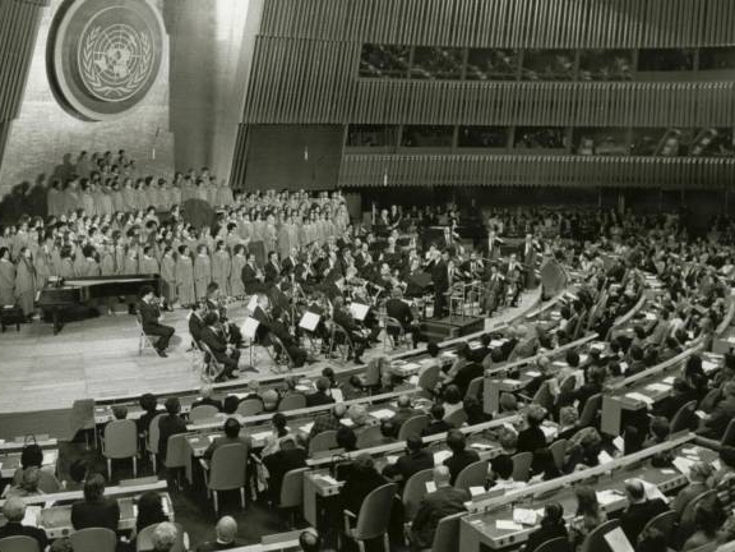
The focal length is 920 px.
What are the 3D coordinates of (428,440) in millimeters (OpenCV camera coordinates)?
(554, 1505, 8499)

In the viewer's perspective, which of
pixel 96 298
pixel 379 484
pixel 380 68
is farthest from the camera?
pixel 380 68

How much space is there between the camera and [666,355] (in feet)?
39.7

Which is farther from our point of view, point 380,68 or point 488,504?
point 380,68

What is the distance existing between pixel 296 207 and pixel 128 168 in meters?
4.32

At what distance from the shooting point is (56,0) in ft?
66.7

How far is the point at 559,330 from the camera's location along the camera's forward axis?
13.9 metres

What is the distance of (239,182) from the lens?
2607 centimetres

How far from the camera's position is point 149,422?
374 inches

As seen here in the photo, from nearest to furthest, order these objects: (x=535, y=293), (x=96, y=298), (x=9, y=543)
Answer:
(x=9, y=543)
(x=96, y=298)
(x=535, y=293)

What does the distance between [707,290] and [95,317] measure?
10946mm

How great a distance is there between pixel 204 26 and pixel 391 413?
17516 mm

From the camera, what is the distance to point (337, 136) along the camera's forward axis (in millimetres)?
27846

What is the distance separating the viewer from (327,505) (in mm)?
7797

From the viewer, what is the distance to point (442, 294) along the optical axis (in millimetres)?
16162

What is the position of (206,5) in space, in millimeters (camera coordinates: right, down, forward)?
(-4326, -7233, 24576)

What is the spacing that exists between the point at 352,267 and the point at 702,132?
16030 millimetres

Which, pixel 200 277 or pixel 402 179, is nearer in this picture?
pixel 200 277

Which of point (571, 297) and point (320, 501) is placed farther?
point (571, 297)

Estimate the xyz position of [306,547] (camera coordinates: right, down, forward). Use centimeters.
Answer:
(-38, 168, 569)

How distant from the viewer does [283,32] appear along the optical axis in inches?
1009

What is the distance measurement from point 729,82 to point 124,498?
23.9 meters

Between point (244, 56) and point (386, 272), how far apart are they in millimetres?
11608
